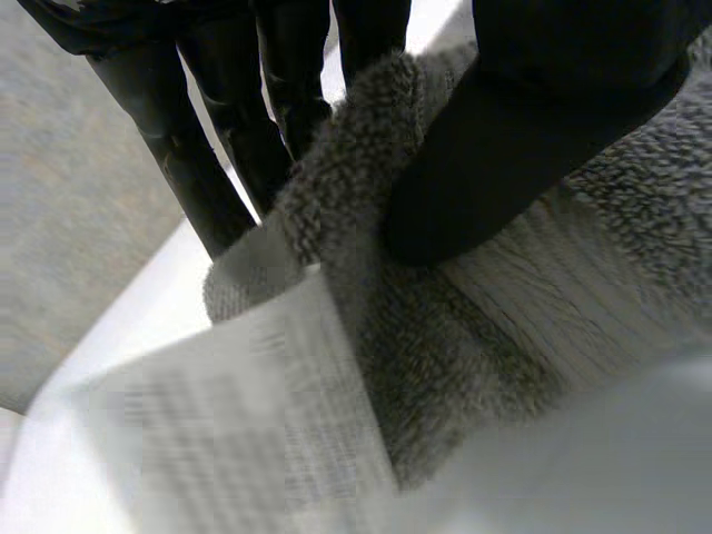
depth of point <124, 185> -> Approximately 52.7 cm.
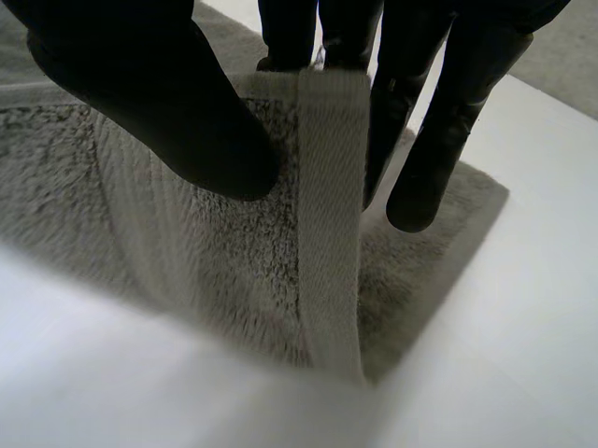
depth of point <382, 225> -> Approximately 27.3 cm.
